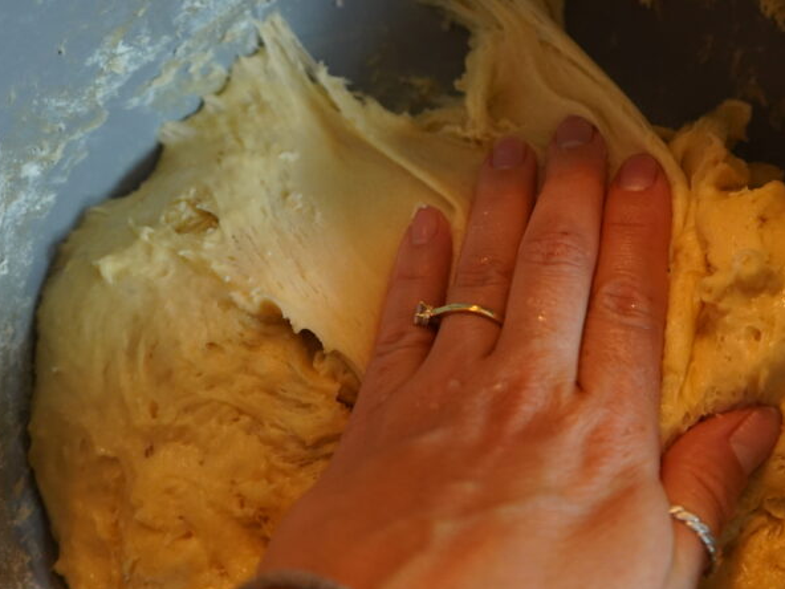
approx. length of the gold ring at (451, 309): 2 centimetres
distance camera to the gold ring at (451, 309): 34 centimetres
